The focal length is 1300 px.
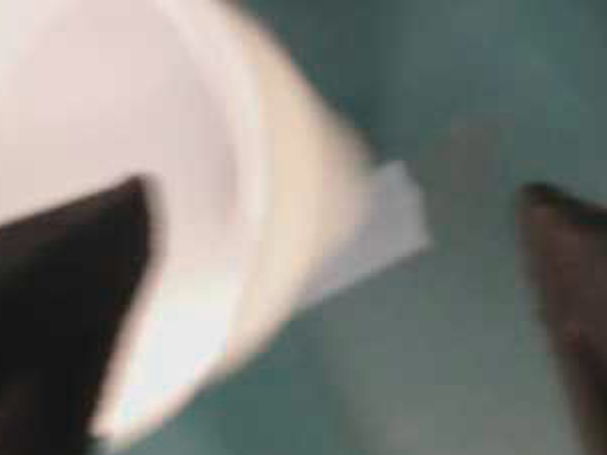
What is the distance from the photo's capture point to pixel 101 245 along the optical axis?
0.14m

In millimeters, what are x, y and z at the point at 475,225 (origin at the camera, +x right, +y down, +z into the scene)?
(35, 0, 267)

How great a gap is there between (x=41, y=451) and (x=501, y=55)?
0.511ft

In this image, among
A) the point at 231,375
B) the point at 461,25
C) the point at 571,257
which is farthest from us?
the point at 231,375

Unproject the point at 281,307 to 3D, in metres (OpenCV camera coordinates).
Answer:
(-0.005, 0.017, 0.276)

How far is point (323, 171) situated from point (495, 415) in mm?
64

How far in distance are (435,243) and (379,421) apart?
1.67 inches

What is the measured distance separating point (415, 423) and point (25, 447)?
164 mm

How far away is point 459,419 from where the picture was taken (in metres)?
0.28

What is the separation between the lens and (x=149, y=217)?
15.7 cm

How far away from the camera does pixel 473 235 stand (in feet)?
0.88

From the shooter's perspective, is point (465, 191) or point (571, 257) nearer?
point (571, 257)

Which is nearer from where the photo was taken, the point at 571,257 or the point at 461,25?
the point at 571,257

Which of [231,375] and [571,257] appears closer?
[571,257]

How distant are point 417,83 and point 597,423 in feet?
0.47

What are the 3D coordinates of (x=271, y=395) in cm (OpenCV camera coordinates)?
(-0.7, 3.7, 28.9)

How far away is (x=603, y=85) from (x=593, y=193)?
22mm

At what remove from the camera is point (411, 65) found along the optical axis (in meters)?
0.26

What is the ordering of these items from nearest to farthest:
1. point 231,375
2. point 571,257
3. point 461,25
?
point 571,257, point 461,25, point 231,375

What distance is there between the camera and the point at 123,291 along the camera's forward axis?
0.15 m

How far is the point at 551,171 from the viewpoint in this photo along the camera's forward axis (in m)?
0.26

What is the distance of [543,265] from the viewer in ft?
0.47

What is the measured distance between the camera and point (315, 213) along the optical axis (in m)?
0.26
